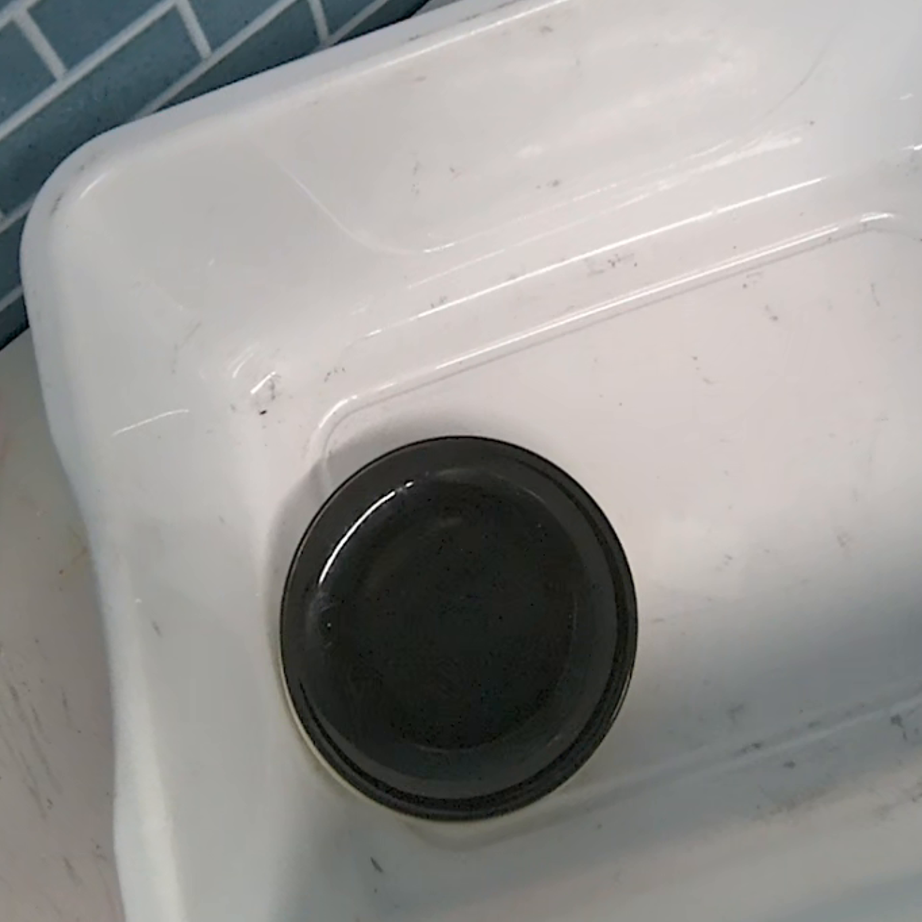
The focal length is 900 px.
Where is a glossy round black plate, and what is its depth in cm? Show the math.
Position in the image: (458, 591)
Edges: (281, 627), (636, 627)
Size in pixels = 636 - 281 = 355 px
True size ≈ 14.9 cm
Depth = focal length * true size / size in pixels = 900 * 14.9 / 355 = 37.8 cm
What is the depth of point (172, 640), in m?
0.30
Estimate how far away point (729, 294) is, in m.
0.43
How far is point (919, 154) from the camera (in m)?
0.43
